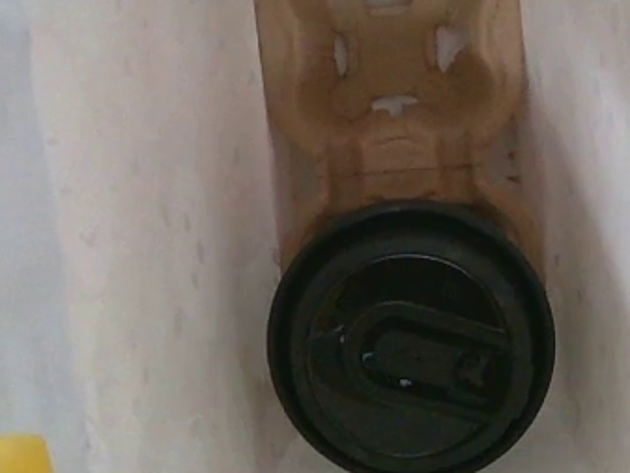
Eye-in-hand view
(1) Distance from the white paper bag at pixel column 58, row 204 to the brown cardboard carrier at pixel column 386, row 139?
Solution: 18.8 centimetres
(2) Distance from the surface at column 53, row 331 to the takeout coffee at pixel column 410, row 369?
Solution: 11.0 centimetres
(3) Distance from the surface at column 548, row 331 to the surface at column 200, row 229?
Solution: 10.8 centimetres
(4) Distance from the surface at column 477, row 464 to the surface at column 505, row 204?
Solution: 12.5 centimetres
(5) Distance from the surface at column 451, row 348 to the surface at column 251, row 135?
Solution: 11.7 centimetres
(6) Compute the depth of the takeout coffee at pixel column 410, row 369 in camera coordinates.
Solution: 21.6 centimetres
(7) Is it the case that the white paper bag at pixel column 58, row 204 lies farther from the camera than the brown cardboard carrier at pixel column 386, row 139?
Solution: no
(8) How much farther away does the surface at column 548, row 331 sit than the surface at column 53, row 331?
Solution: 7.8 centimetres
